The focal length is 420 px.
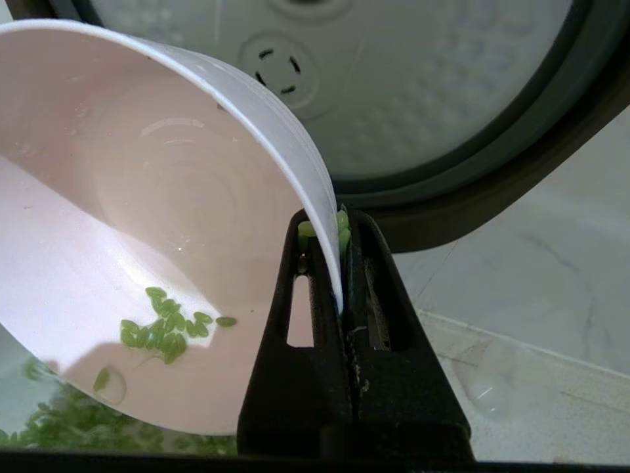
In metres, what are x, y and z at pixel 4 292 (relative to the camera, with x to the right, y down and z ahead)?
(-0.124, 0.022, 0.160)

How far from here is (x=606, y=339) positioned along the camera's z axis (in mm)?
457

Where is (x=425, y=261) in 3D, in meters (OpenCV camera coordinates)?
(0.111, 0.025, 0.434)

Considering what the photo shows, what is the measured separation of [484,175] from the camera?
0.670 feet

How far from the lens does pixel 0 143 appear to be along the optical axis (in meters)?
0.15

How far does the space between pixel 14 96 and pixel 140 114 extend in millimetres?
43

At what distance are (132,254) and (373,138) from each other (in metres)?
0.13

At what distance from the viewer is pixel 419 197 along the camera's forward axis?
8.88 inches

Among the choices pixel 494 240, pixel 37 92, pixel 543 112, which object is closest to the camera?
pixel 37 92

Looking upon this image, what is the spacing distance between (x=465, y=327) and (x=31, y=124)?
44.6 cm

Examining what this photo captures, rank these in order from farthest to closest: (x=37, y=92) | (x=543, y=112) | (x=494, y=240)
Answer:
1. (x=494, y=240)
2. (x=543, y=112)
3. (x=37, y=92)

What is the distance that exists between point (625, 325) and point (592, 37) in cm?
40.0

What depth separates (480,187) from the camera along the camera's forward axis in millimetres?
208

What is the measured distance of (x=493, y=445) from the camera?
0.42 m

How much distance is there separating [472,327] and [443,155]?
0.32 m

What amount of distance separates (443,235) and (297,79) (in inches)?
4.50

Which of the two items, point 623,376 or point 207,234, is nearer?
point 207,234

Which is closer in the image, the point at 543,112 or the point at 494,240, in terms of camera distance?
the point at 543,112

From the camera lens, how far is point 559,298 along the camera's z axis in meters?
0.44

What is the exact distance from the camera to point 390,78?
7.66 inches

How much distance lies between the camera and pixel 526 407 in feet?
1.55

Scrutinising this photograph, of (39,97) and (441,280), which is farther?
(441,280)

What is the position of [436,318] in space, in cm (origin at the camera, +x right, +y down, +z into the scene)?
(13.4, 9.1, 47.5)
